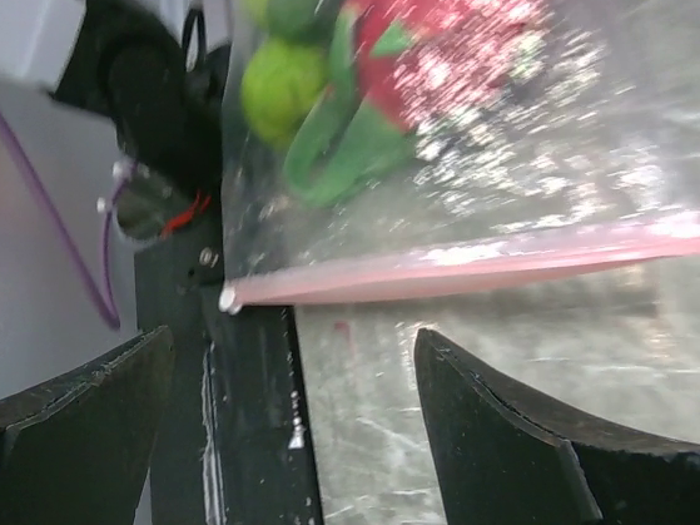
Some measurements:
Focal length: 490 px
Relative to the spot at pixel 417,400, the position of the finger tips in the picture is higher.
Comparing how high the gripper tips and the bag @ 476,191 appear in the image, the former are lower.
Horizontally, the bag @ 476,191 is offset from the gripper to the right.
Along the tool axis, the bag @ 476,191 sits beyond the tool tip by 0.137 metres.
